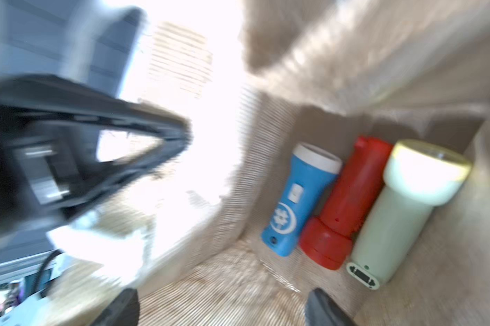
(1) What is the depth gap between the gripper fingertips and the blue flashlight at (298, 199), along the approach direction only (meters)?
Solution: Around 0.155 m
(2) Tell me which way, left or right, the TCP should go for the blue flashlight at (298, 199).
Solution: Right
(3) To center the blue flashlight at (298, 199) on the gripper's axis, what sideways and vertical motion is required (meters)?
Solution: Right: 0.079 m / down: 0.055 m
